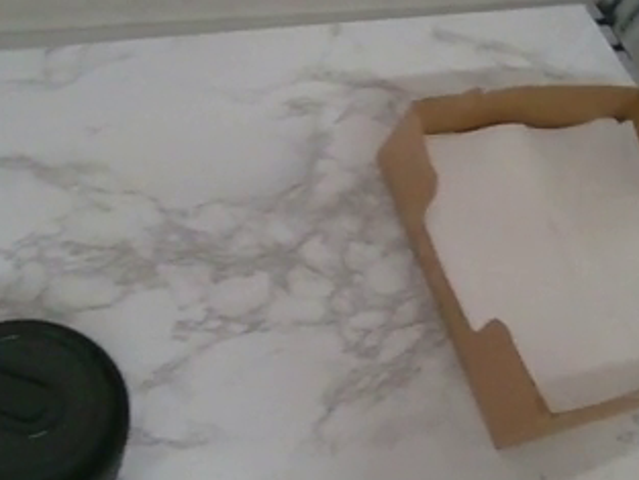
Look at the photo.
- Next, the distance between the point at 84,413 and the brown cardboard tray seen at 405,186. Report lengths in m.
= 0.250
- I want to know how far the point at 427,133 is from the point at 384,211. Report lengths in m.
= 0.059
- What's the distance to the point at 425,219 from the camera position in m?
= 0.491
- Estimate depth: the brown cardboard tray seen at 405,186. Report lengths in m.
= 0.497
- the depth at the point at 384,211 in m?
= 0.513
